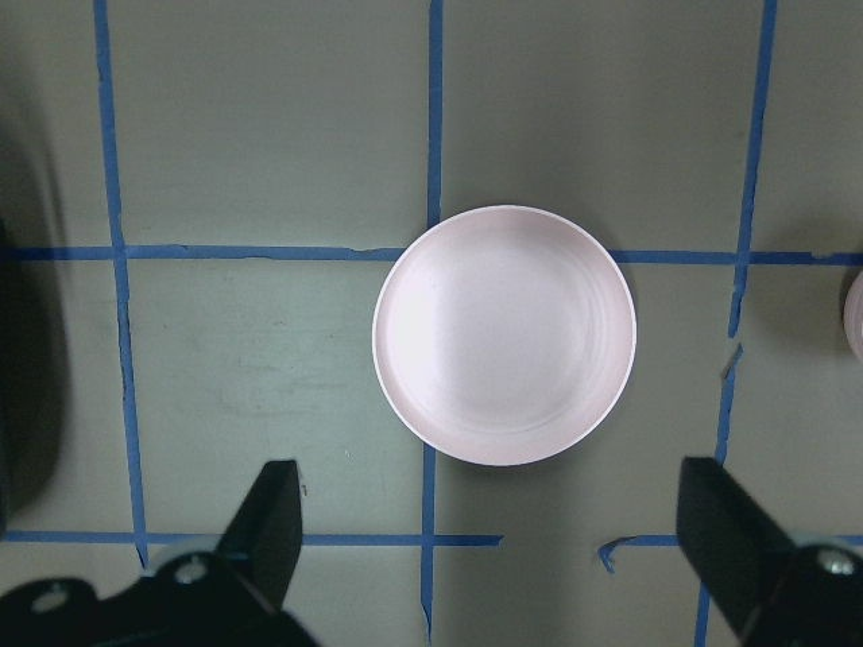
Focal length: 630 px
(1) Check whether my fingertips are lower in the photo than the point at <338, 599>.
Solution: no
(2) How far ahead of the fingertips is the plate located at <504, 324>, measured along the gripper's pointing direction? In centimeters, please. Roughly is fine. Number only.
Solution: 33
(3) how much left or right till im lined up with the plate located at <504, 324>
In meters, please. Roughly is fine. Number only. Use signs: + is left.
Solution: -0.03
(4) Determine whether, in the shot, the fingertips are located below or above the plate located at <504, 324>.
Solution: below
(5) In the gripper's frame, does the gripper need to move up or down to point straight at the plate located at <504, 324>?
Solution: down
